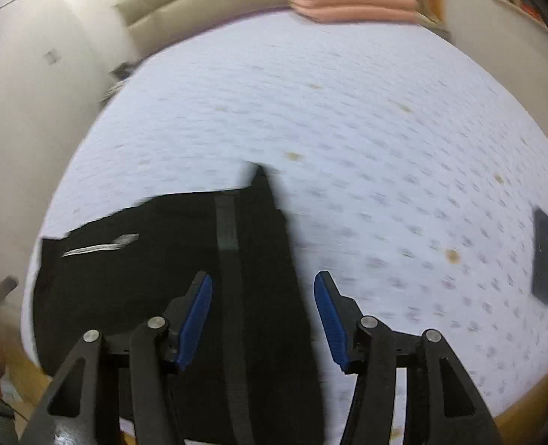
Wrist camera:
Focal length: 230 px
What's the distance from my viewpoint to the surface at (81, 118)? -> About 120.6 cm
What's the distance from my viewpoint to the surface at (363, 292)? -> About 27.8 cm
What's the distance from my viewpoint to the surface at (442, 187)? -> About 31.6 cm
What's the distance from my viewpoint to the surface at (396, 155)? -> About 36.5 cm
What's the distance from my viewpoint to the surface at (359, 60)? -> About 57.2 cm
